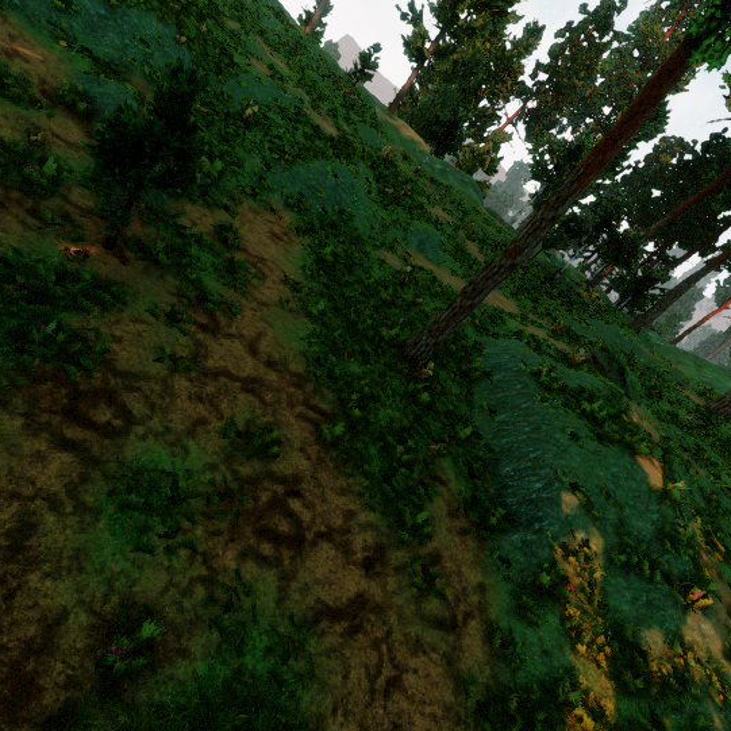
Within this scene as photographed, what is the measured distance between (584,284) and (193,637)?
36.0 m

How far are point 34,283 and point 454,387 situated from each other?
33.2 ft

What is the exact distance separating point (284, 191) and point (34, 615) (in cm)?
1418

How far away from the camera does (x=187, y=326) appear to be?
8018 millimetres

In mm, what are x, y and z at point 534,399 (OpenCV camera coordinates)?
(4860, 948, 12606)

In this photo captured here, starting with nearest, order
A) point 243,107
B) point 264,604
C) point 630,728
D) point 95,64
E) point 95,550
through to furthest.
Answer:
point 95,550, point 264,604, point 630,728, point 95,64, point 243,107

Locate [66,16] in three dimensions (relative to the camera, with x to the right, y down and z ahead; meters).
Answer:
(-8.42, -9.83, 11.58)

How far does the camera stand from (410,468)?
9.33m

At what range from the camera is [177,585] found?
5.17 m

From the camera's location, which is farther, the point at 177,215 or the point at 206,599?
the point at 177,215

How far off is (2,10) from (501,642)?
59.4 feet

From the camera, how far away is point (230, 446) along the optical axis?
22.7ft

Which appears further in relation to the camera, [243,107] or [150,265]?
[243,107]

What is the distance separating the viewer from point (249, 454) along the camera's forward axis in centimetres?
707

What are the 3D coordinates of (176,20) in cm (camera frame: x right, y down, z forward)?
(-674, -1228, 1470)

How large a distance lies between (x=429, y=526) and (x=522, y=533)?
7.89 ft

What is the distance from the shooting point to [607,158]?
30.7ft

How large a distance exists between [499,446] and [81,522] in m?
9.48

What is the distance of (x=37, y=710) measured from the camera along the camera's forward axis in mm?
3812

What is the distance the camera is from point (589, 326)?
26.9m

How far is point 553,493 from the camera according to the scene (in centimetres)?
1003

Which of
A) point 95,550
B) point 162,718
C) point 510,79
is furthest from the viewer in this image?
point 510,79

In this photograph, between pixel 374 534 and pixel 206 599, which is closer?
pixel 206 599
